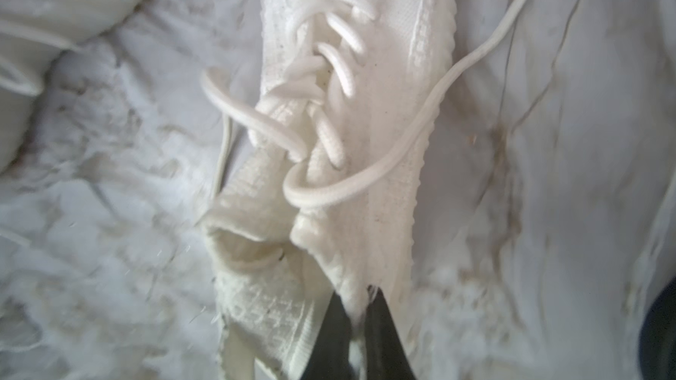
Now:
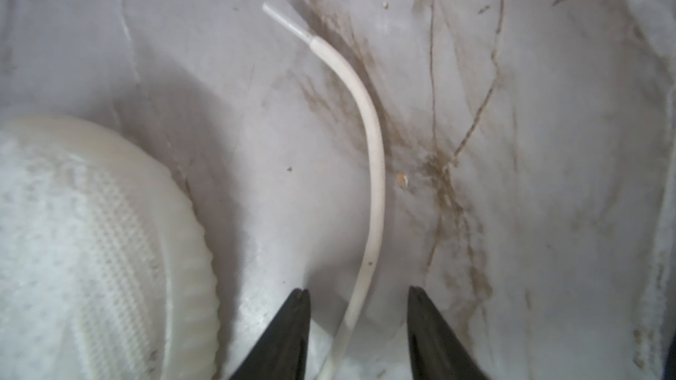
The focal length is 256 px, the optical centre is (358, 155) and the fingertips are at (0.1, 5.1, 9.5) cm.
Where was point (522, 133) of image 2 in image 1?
[564, 123]
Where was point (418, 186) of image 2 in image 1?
[482, 146]
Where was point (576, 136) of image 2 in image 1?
[605, 132]
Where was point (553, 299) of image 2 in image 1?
[566, 246]
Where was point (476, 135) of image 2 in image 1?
[530, 119]
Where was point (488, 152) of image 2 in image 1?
[537, 132]
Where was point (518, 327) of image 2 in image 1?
[536, 260]
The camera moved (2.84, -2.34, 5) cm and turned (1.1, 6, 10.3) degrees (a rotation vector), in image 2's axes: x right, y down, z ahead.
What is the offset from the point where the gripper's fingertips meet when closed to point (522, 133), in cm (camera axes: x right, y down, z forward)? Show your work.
Match in image 1: (564, 123)
Lens distortion: small
Without the rotation = (564, 123) rotated by (-1.1, -6, -10.3) degrees = (515, 99)
Parallax in y = 99 - 133 = -34 px
Pixels from centre = 99 - 155 = -56 px
Depth = (focal length * move down - pixels from centre * move ahead) / parallax = (256 * (-2.34) - (-56) * 5) / (-34) = (-599.04 - (-280)) / (-34) = -319.04 / (-34) = 9.4 cm
Right of the camera = (x - centre x) * depth / focal length = (522 - 358) * 9.4 / 256 = 6.0 cm
Down from the camera = (y - centre y) * depth / focal length = (133 - 155) * 9.4 / 256 = -0.8 cm
From the fingertips = (right, down, depth) - fingertips = (6.0, -0.8, 9.4) - (0.1, 5.1, 9.5) = (5.9, -5.9, -0.1) cm
Between the fingers? no
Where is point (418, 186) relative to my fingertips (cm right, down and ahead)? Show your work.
Match in image 1: (482, 146)
Lens distortion: small
Without the rotation = (482, 146) rotated by (-1.1, -6, -10.3) degrees = (447, 132)
Parallax in y = 132 - 186 = -54 px
Pixels from centre = 132 - 155 = -23 px
Depth = (focal length * move down - pixels from centre * move ahead) / parallax = (256 * (-2.34) - (-23) * 5) / (-54) = (-599.04 - (-115)) / (-54) = -484.04 / (-54) = 9.0 cm
Right of the camera = (x - centre x) * depth / focal length = (418 - 358) * 9.0 / 256 = 2.1 cm
Down from the camera = (y - centre y) * depth / focal length = (186 - 155) * 9.0 / 256 = 1.1 cm
From the fingertips = (right, down, depth) - fingertips = (2.1, 1.1, 9.0) - (0.1, 5.1, 9.5) = (2.0, -4.0, -0.5) cm
Between the fingers? no
